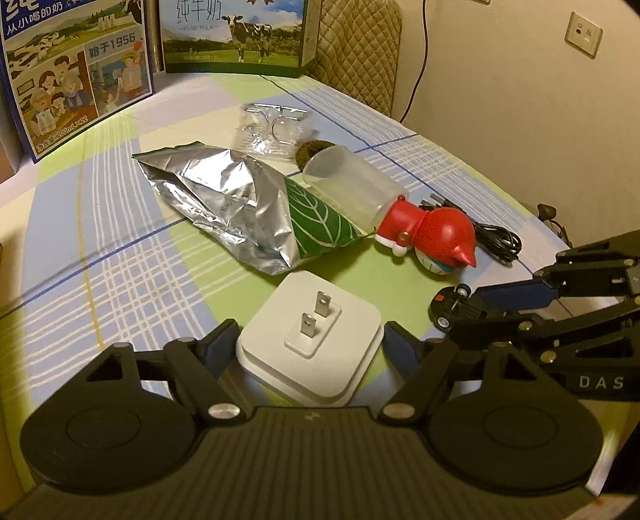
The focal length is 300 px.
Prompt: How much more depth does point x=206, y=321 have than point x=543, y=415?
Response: 12.1 cm

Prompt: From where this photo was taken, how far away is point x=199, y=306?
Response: 17.2 cm

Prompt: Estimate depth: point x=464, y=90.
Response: 66.2 cm

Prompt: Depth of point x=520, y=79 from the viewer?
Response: 51.0 cm

